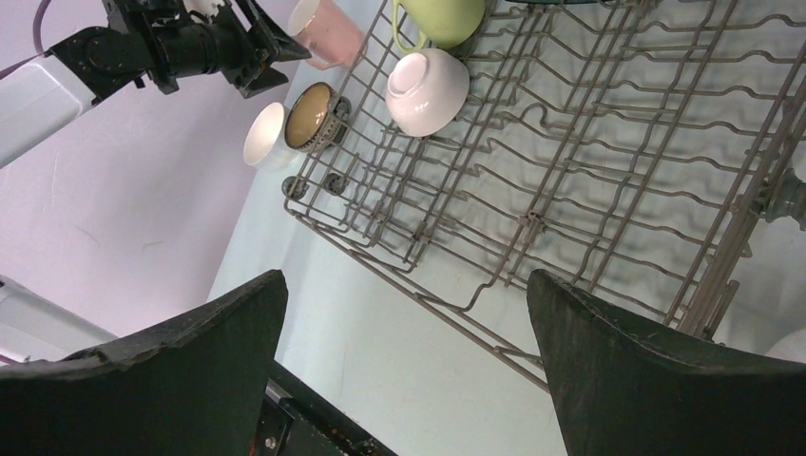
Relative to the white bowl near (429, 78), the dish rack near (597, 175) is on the right in the image.
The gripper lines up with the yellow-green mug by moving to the right.
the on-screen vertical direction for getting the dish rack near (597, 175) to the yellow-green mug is up
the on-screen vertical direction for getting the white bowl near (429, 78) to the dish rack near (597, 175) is down
